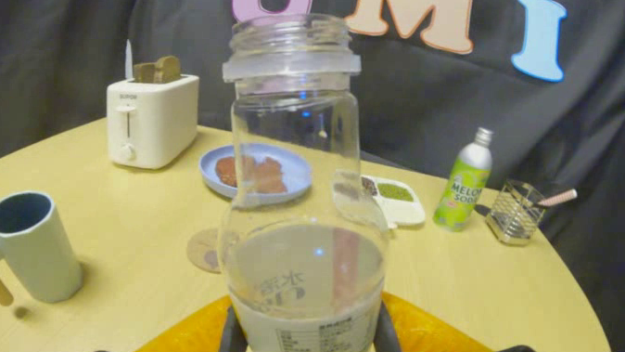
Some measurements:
**Estimate the camera's range to the point at column 158, row 216. Give it in inches.**
14.8 inches

**How far is the point at column 472, row 274 located from the point at column 158, row 216 (inches)?**
17.5 inches

**Distance of the point at column 472, row 170 from the lens (inches)?**
16.2 inches

**Find the depth of the point at column 413, row 293. Give it in inches.**
12.7 inches

**What's the camera's distance to the point at column 563, row 111 (inches)?**
23.2 inches

